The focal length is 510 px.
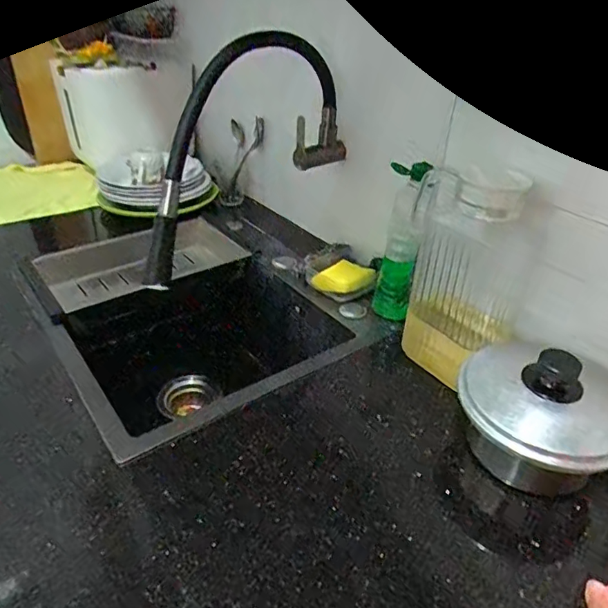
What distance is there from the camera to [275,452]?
1.806 ft

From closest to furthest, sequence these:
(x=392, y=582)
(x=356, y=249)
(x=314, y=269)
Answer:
(x=392, y=582)
(x=314, y=269)
(x=356, y=249)

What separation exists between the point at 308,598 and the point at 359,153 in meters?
0.637

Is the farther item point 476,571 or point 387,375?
point 387,375

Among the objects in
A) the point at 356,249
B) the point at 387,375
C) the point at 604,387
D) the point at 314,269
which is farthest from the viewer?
the point at 356,249

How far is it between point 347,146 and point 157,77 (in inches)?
19.60

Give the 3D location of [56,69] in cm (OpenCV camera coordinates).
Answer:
(-52.2, -49.5, 107.6)

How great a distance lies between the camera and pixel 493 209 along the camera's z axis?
21.04 inches

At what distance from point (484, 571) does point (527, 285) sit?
31.0cm

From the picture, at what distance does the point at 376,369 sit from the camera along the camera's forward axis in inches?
26.38

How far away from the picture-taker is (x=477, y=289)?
61.4cm

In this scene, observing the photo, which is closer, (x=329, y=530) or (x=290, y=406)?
(x=329, y=530)

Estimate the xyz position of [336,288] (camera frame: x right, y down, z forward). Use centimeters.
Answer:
(4.9, -2.4, 78.5)

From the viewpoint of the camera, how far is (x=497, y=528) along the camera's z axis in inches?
19.09

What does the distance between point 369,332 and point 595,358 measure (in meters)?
0.286

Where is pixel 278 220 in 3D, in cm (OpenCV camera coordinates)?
(-5.0, -16.2, 98.6)

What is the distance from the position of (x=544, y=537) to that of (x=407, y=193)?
42.1 cm

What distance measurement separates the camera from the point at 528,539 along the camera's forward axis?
0.476 meters

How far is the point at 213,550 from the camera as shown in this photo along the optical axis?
0.461 m

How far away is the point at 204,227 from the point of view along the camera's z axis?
968 millimetres

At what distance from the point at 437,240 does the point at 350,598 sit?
371 millimetres

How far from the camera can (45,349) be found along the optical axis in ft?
2.392

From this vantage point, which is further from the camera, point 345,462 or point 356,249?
point 356,249
